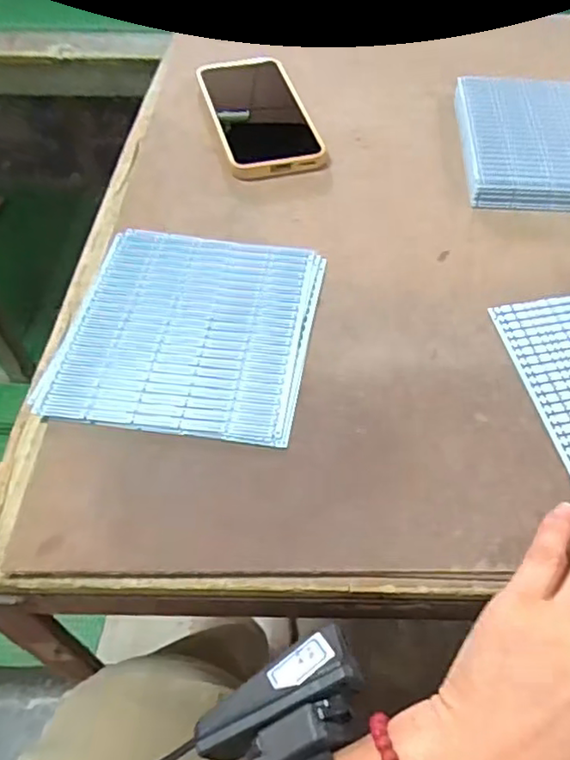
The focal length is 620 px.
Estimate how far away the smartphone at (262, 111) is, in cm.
53.5
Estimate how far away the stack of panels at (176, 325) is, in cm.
39.1
